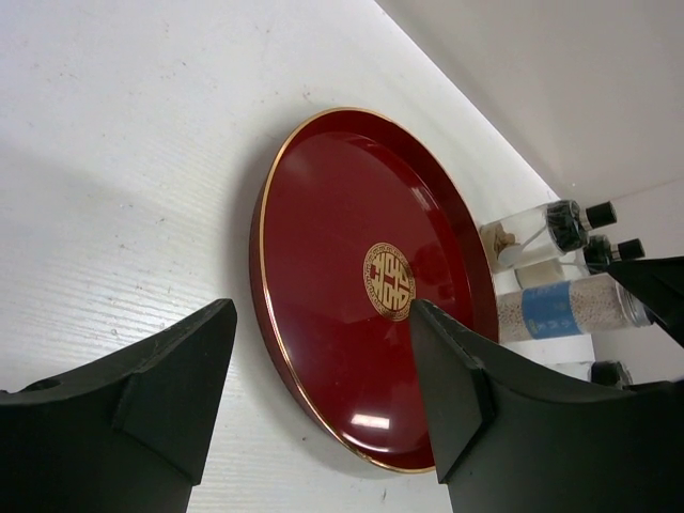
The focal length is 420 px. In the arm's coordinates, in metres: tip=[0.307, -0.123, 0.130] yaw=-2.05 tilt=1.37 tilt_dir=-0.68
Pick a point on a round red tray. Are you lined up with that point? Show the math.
Round red tray: pixel (364, 229)
Going straight down, the gripper lands at: (176, 353)
Error right in the picture: about 0.146 m
Error up in the picture: about 0.124 m
Picture right, in the arm's axes = (cos(yaw), sin(yaw)) = (cos(-2.05), sin(-2.05)) = (-0.461, -0.887)
Picture up, in the arm's axes = (-sin(yaw), cos(yaw)) = (0.887, -0.461)
Move = error right * picture right + error up * picture up = 0.146 * (-0.461, -0.887) + 0.124 * (0.887, -0.461) = (0.043, -0.187) m
Goal = tip + move = (0.307, -0.123) + (0.043, -0.187) = (0.350, -0.310) m
Distance to move = sqrt(0.043^2 + (-0.187)^2) = 0.192 m
Lined up (within 0.02 m)? 0.192 >= 0.02, so no
